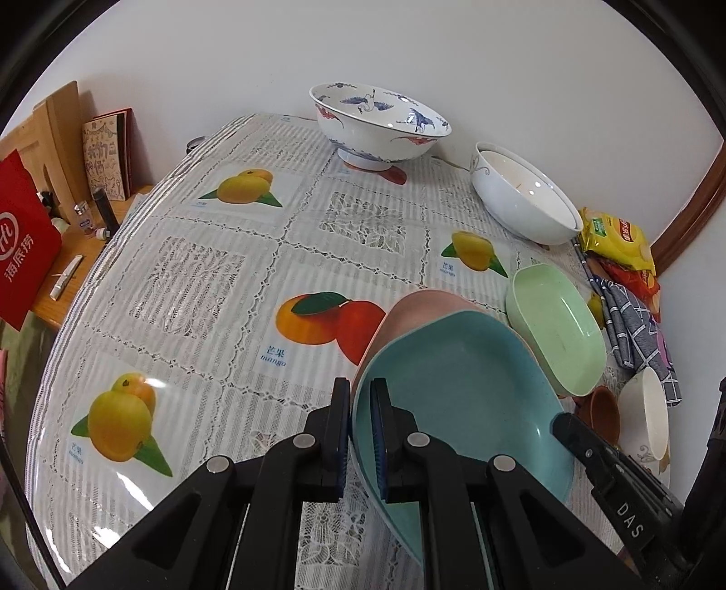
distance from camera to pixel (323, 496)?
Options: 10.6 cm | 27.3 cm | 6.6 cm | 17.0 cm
6.6 cm
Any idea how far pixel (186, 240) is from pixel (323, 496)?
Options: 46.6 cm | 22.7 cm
22.7 cm
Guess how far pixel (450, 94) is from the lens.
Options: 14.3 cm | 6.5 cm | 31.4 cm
31.4 cm
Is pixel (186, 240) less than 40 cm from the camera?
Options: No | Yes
Yes
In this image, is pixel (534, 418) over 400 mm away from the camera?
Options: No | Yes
No
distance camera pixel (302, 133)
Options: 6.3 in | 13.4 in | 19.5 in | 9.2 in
13.4 in
